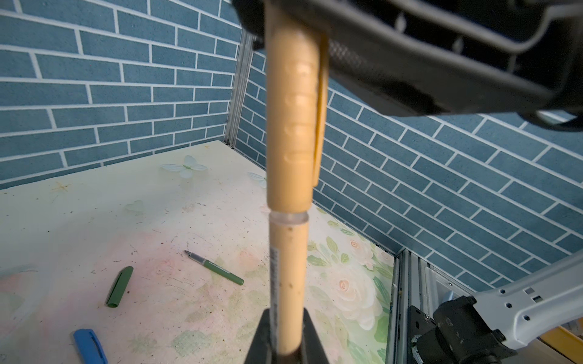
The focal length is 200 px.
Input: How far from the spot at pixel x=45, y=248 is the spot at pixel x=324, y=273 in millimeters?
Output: 498 mm
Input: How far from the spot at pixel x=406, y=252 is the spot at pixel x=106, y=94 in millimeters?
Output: 862 mm
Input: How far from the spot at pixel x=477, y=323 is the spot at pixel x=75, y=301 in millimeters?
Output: 576 mm
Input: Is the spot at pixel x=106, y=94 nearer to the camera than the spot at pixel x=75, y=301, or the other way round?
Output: the spot at pixel x=75, y=301
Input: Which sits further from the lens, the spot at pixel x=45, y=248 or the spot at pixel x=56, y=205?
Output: the spot at pixel x=56, y=205
